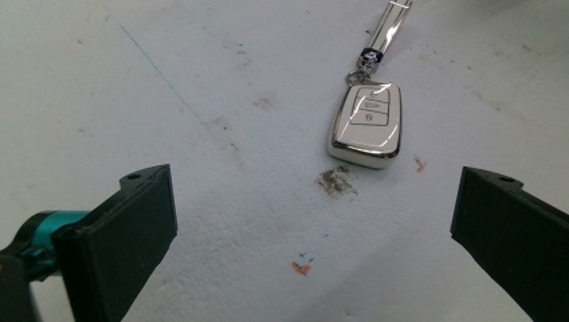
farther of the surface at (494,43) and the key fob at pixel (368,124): the surface at (494,43)
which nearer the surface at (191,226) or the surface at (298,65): the surface at (191,226)
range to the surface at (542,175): 18 centimeters
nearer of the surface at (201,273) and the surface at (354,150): the surface at (201,273)
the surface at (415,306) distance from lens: 14 centimeters
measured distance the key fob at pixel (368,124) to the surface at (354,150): 2 centimeters
